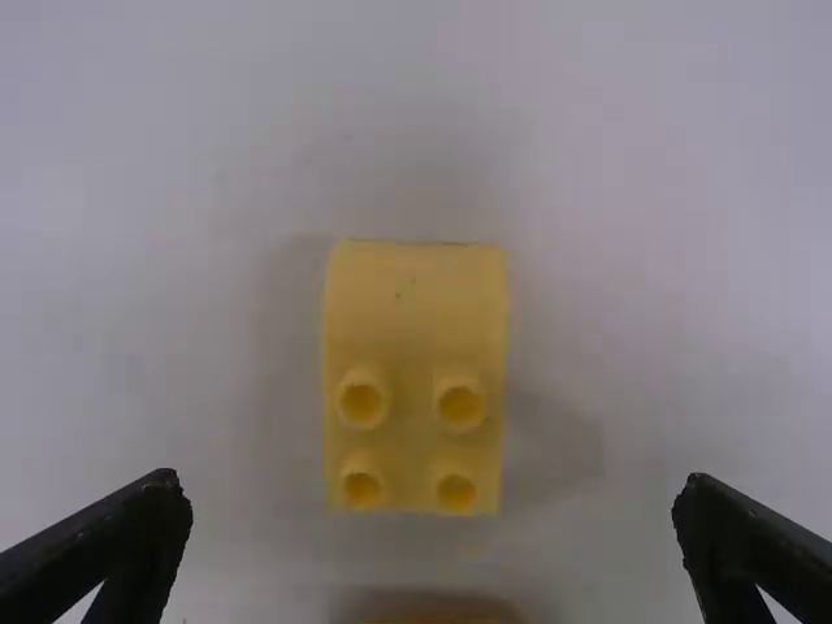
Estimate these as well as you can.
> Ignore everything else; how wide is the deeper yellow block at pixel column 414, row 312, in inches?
Roughly 1.2 in
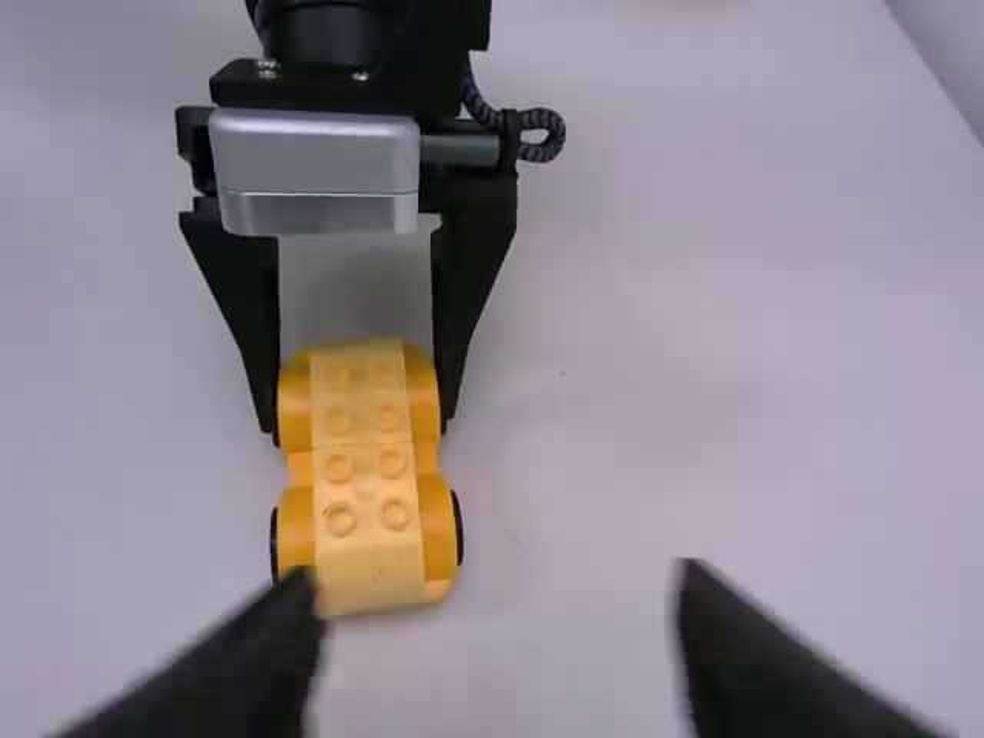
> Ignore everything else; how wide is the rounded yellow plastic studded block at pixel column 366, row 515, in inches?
Roughly 1.9 in
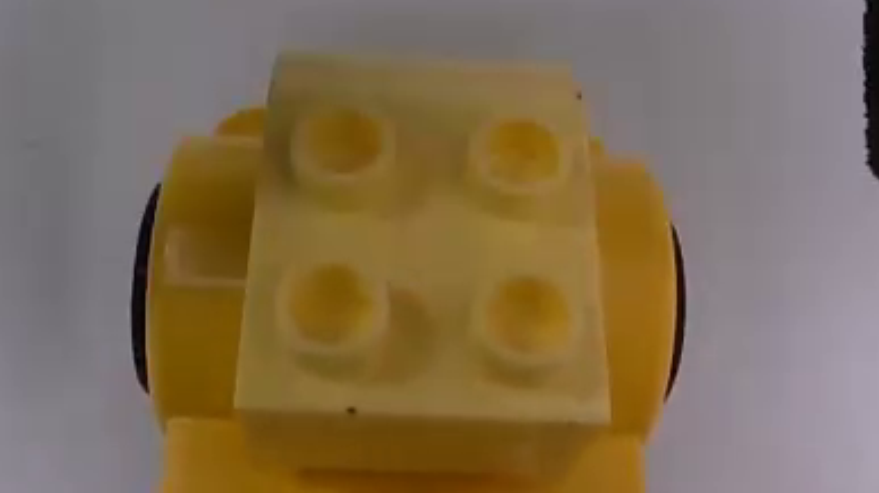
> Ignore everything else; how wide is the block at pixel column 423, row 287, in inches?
Roughly 1.3 in
